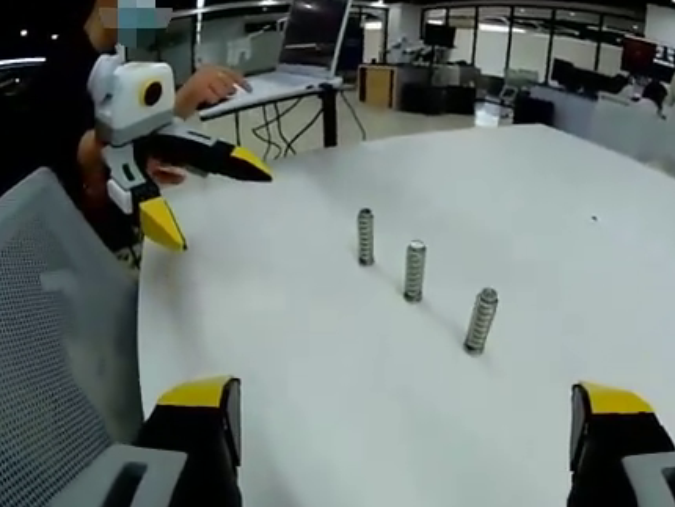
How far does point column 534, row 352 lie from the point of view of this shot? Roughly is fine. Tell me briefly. Relative to the camera, point column 534, row 352 sits at a depth of 22 cm.
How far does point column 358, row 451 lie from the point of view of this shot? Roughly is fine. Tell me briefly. Relative to the camera, point column 358, row 451 sits at a depth of 18 cm.
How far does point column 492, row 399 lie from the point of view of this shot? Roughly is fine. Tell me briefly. Relative to the camera, point column 492, row 399 sits at a depth of 19 cm.
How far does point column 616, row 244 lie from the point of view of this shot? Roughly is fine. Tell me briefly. Relative to the camera, point column 616, row 244 sits at a depth of 33 cm.
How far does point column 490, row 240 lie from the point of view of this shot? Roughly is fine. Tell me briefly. Relative to the camera, point column 490, row 240 sits at a depth of 36 cm.
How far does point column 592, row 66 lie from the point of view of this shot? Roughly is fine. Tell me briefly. Relative to the camera, point column 592, row 66 sits at a depth of 356 cm.
